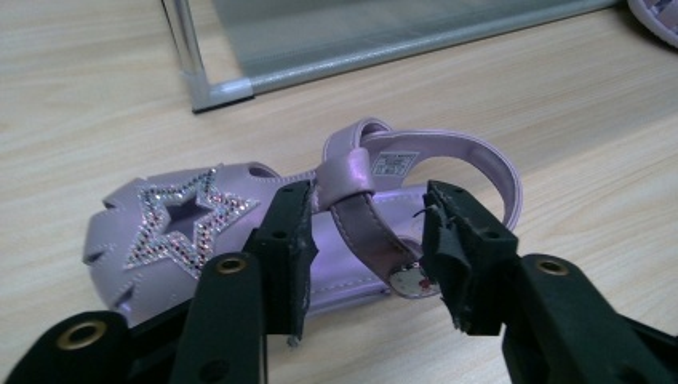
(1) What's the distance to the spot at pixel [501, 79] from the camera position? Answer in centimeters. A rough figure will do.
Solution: Around 25 centimeters.
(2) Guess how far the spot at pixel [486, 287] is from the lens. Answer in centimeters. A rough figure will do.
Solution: Around 8 centimeters.
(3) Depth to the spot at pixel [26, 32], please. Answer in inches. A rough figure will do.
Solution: Around 9 inches.
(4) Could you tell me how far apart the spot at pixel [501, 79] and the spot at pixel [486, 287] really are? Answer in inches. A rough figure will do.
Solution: Around 9 inches.
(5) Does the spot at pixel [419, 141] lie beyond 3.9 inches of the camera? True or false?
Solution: True.
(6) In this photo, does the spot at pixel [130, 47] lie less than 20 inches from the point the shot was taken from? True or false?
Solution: True.
